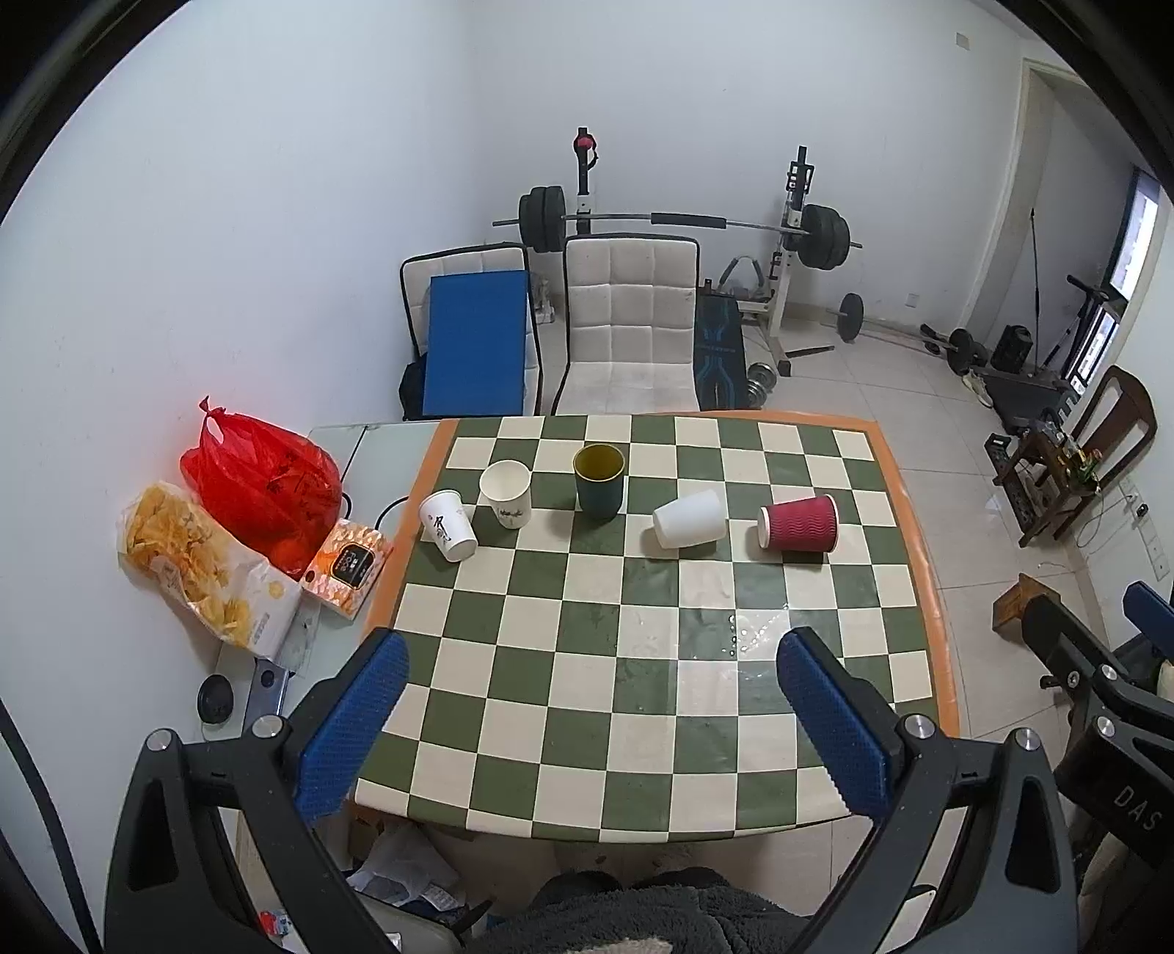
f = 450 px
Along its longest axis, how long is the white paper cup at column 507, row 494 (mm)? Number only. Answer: 102
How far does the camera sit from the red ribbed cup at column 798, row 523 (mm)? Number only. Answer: 591
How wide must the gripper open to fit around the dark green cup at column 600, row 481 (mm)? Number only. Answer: 67
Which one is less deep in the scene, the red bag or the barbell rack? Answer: red bag
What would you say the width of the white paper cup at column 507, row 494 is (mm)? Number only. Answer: 70
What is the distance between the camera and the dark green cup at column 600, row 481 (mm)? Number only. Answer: 607
